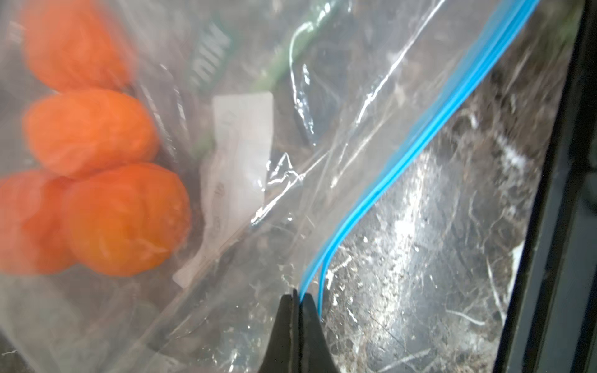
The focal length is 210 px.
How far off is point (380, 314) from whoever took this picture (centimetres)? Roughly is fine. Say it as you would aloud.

sixteen centimetres

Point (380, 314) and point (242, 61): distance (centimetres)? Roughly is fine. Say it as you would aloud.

twenty-three centimetres

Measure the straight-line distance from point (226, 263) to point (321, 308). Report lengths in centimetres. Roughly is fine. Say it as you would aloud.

nine centimetres

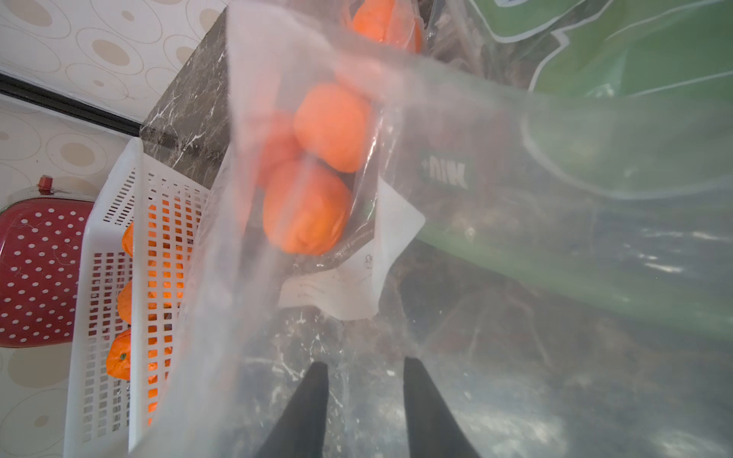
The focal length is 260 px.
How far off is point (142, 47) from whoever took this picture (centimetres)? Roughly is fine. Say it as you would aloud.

fifty-five centimetres

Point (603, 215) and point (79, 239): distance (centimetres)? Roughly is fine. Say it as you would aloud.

seventy-one centimetres

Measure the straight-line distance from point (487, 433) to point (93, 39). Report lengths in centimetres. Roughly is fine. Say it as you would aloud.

eighty-seven centimetres

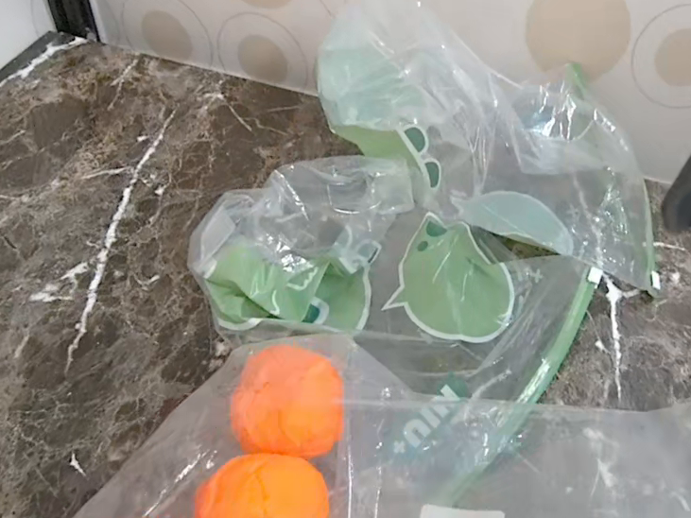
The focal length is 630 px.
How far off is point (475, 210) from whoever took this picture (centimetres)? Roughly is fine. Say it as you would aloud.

fifty centimetres

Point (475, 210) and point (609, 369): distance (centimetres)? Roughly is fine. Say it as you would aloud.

sixteen centimetres

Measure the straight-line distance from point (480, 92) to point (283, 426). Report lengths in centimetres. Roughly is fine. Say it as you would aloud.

twenty-six centimetres

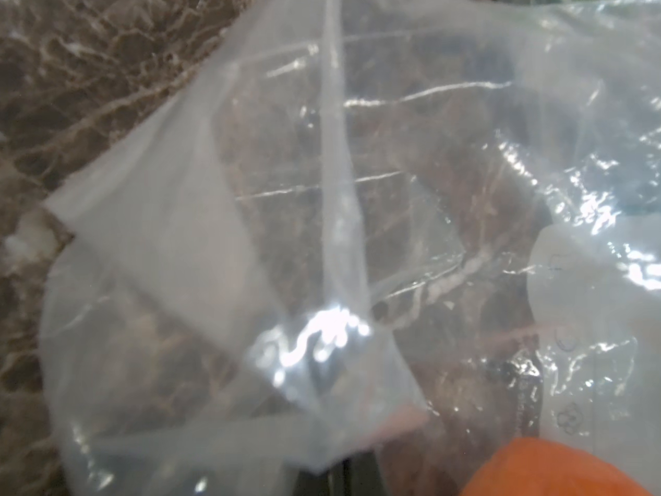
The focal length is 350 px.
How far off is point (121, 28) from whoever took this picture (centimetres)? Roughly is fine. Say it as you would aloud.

ten centimetres

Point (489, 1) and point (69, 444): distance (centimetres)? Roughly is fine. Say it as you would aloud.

twenty-two centimetres

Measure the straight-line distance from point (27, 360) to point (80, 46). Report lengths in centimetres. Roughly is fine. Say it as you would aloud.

eight centimetres

